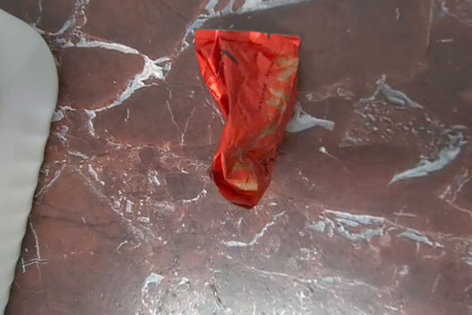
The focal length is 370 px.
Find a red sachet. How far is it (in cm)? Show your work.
Pixel: (249, 63)
Endpoints: (239, 205), (248, 32)
Apparent span = √((248 - 239)² + (205 - 32)²) = 173 px
Actual span ≈ 8.1 cm
Distance = focal length × actual span / apparent span = 370 × 8.1 / 173 = 17.3 cm
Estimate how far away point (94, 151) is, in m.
0.232
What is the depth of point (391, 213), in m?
0.183
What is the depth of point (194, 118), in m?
0.212
